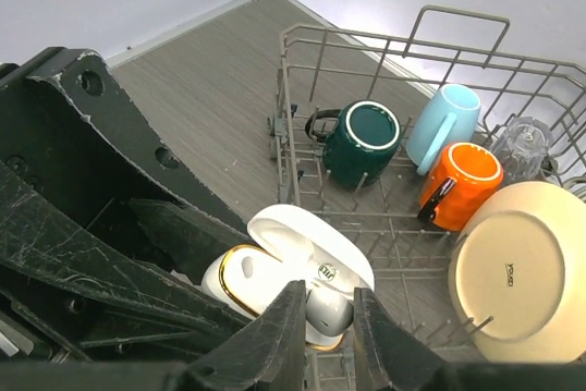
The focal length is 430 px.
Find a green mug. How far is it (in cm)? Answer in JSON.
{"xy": [362, 144], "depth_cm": 50.5}
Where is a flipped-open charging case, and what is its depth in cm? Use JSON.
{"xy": [302, 246], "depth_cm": 15.1}
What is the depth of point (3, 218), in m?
0.111
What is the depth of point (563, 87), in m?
0.671
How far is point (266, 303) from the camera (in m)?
0.145
